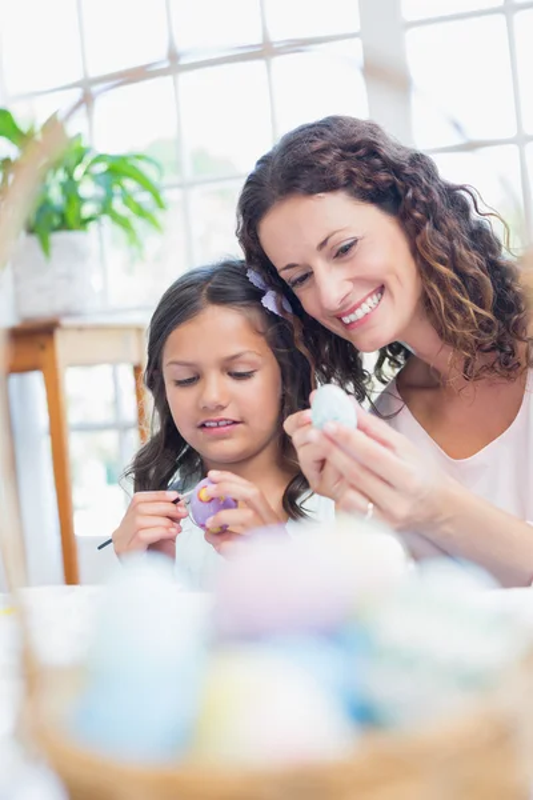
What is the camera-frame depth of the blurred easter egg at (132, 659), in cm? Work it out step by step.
Opposite edges: (172, 563), (121, 759)
Physical size parallel to the image plane ≈ 8.7 cm
Size in pixels = √((172 − 121)² + (759 − 563)²) = 203 px
Focal length ≈ 900 px
Distance = focal length × physical size / size in pixels = 900 × 8.7 / 203 = 38.6 cm
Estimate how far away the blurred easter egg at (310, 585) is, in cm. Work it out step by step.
Opposite edges: (212, 591), (408, 565)
Physical size parallel to the image plane ≈ 9.7 cm
Size in pixels = √((408 − 212)² + (591 − 565)²) = 198 px
Distance = focal length × physical size / size in pixels = 900 × 9.7 / 198 = 44.1 cm
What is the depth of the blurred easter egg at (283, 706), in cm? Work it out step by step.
Opposite edges: (194, 733), (356, 733)
Physical size parallel to the image plane ≈ 6.3 cm
Size in pixels = 356 − 194 = 162 px
Distance = focal length × physical size / size in pixels = 900 × 6.3 / 162 = 35.0 cm
